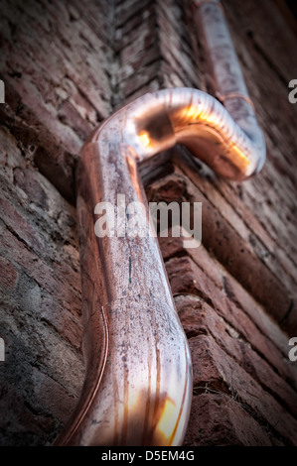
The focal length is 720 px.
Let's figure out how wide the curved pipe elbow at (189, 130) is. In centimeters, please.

Roughly 11.5cm.

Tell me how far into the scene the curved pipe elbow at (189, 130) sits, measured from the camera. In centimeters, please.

Roughly 149.4cm.

